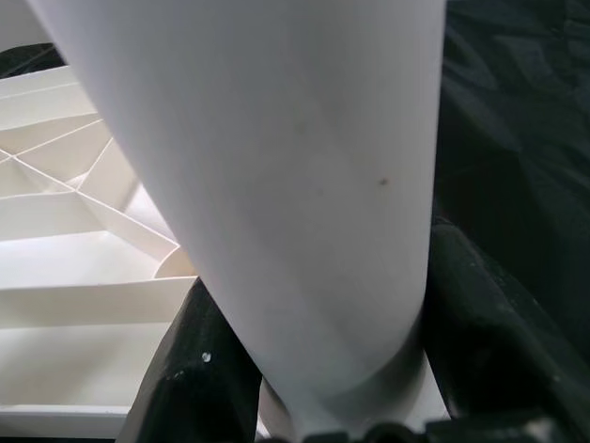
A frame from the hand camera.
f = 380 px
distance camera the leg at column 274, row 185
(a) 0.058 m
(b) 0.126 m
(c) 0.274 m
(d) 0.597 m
(a)
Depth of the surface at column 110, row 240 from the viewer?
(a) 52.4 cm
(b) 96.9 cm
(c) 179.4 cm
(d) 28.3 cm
(d)
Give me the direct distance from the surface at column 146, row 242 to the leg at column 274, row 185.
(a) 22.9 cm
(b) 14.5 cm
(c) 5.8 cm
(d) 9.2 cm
(a)
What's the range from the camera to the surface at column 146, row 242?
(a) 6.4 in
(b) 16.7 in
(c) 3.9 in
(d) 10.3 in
(d)
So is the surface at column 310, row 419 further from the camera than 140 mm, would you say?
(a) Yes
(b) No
(b)
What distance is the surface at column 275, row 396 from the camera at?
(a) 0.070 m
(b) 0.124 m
(a)
